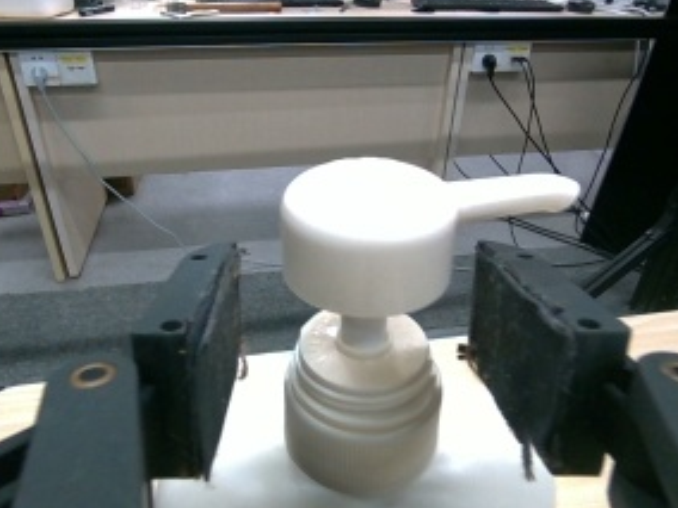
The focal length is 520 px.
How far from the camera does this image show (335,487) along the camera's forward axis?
9.3 centimetres

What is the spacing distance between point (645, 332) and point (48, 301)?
1.448 metres

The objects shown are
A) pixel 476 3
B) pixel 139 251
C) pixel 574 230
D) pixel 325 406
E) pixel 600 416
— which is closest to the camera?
pixel 600 416

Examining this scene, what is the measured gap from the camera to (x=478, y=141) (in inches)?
63.31

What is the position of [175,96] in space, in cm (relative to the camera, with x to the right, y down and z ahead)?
(-42.8, -41.2, 132.5)

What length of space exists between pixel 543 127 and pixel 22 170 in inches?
59.42

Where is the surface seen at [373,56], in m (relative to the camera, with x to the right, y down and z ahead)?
(0.093, -0.541, 1.404)

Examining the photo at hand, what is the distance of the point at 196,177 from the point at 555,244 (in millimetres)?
1409

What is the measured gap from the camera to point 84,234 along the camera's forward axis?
1.601 meters

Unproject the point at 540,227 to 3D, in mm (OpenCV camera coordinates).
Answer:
(698, -92, 1826)

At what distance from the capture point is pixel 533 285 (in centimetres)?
8.5

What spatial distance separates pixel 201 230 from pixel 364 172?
1781 millimetres

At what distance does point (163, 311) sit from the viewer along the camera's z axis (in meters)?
0.074

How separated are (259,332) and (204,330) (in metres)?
1.243

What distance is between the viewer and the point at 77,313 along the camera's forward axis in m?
1.388

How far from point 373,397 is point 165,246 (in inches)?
66.80

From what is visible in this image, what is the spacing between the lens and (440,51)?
4.718ft

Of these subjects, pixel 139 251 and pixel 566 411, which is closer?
pixel 566 411

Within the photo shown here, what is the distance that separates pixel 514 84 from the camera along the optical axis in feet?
4.995

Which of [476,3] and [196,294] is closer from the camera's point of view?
[196,294]

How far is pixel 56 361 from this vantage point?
4.054 ft

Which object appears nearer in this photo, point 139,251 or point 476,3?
point 476,3

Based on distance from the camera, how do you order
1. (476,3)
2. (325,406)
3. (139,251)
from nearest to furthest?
1. (325,406)
2. (476,3)
3. (139,251)
